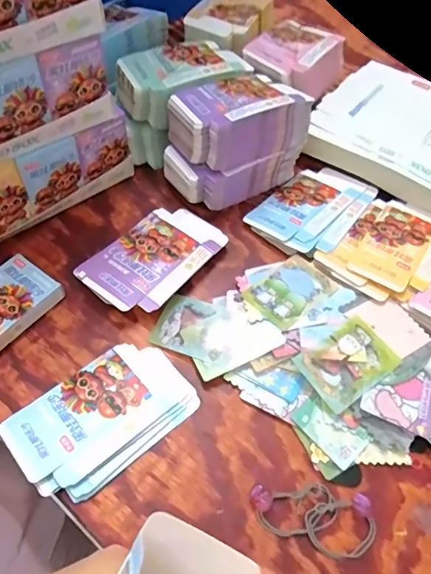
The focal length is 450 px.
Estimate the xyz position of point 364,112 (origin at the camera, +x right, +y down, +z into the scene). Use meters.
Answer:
(0.197, -0.231, 0.593)

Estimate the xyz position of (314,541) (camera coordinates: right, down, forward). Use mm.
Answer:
(78, 202, 357)

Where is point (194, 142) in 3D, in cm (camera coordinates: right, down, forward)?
(-2.3, -15.8, 49.0)

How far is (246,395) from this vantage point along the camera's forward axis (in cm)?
41.9

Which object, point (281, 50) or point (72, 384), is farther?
point (281, 50)

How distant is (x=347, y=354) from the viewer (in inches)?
16.87

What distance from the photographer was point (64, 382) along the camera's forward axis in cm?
41.5

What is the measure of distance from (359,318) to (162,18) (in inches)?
18.95

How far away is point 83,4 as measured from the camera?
0.384 m

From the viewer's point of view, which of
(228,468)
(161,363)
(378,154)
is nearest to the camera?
(228,468)

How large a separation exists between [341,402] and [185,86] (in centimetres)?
38.4

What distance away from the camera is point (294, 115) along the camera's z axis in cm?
51.3

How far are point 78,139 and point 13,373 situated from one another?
0.824 ft

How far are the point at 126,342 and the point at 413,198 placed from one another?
380 millimetres

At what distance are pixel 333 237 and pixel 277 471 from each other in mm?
263

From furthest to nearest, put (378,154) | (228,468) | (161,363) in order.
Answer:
(378,154) → (161,363) → (228,468)

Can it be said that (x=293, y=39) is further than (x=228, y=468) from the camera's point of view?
Yes

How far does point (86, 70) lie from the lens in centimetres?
43.6

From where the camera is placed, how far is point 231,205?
1.829 ft

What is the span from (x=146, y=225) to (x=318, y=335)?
227 millimetres

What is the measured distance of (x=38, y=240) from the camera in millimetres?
516

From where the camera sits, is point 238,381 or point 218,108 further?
point 218,108

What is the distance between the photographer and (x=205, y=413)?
41.5 cm
